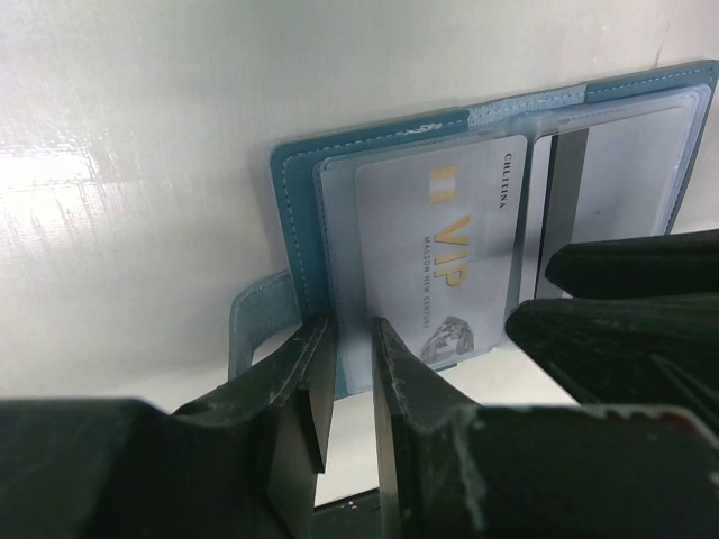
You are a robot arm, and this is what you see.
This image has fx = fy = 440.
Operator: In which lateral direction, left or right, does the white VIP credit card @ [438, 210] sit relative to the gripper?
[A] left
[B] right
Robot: [B] right
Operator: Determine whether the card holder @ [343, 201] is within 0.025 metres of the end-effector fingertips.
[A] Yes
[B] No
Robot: [B] No
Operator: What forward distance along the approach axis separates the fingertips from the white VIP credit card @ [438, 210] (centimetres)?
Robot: 1.7 centimetres.
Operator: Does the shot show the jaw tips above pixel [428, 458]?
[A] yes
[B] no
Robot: [A] yes
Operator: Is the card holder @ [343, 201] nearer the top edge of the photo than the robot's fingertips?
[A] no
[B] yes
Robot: [B] yes
